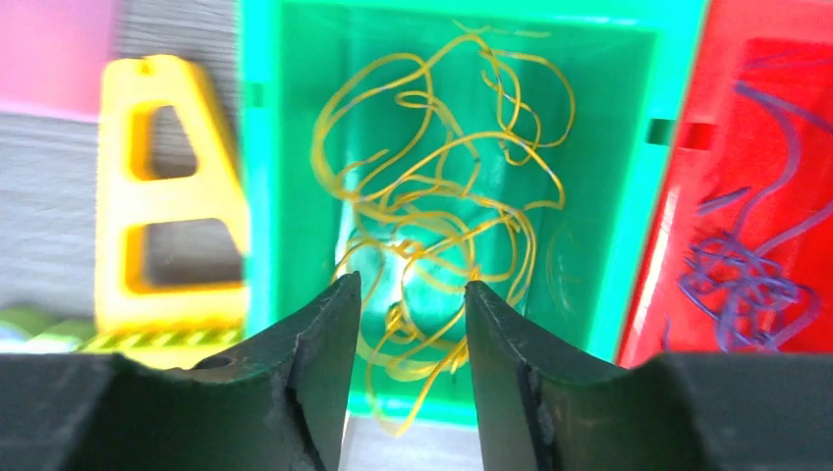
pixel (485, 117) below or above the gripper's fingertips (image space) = above
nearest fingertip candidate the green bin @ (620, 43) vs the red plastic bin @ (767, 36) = green bin
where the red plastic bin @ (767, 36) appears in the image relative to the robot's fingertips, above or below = above
